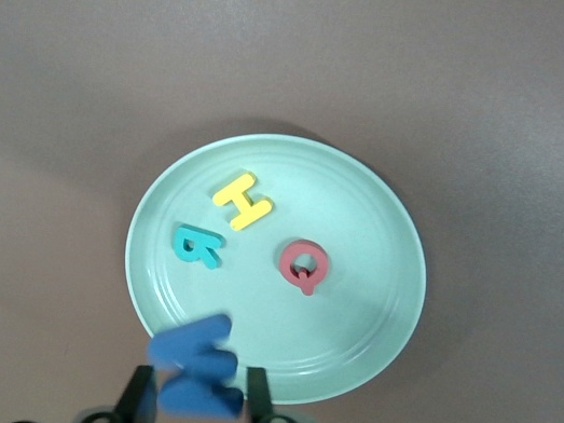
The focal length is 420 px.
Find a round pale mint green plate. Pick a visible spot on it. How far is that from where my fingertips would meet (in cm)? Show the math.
Where the fingertips would meet: pixel (200, 403), depth ≈ 16.4 cm
Round pale mint green plate: pixel (320, 343), depth ≈ 30.9 cm
Ahead = object depth - fingertip depth = 30.9 - 16.4 = 14.5 cm
Right of the fingertips ≈ 8.0 cm
Down from the fingertips ≈ 1.0 cm
Straight-line distance = sqrt(ahead^2 + right^2 + down^2) = sqrt(14.5^2 + 8.0^2 + 1.0^2) = 16.6 cm
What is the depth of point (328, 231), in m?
0.279
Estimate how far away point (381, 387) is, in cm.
32.4
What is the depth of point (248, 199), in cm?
27.9
